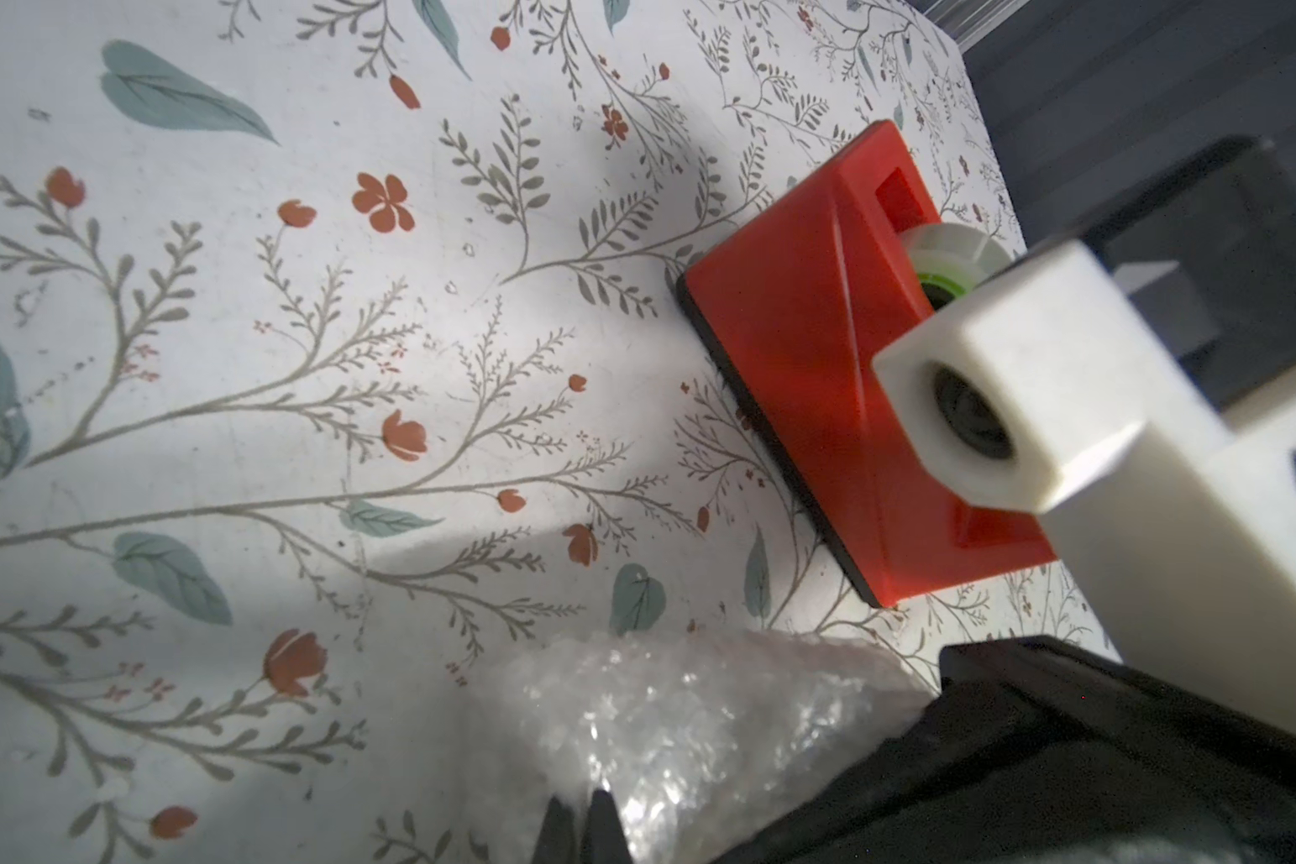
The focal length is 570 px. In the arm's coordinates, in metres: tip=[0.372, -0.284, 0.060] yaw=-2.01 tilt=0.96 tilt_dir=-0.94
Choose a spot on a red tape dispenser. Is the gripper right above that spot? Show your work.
Red tape dispenser: at (805, 294)
Where the gripper would land: (476, 793)
Gap right in the image ≈ 0.085 m
Gap up in the image ≈ 0.133 m
Image right, in the arm's axes = (cos(yaw), sin(yaw)) = (cos(-2.01), sin(-2.01)) = (-0.425, -0.905)
Image up, in the arm's axes = (-sin(yaw), cos(yaw)) = (0.905, -0.425)
Move = gap right × image right + gap up × image up = 0.085 × (-0.425, -0.905) + 0.133 × (0.905, -0.425) = (0.084, -0.133) m
New position = tip + move = (0.372, -0.284) + (0.084, -0.133) = (0.456, -0.417) m
Distance to move = √(0.084² + (-0.133)²) = 0.157 m
Lined up (within 0.02 m)? 0.157 ≥ 0.02, so no
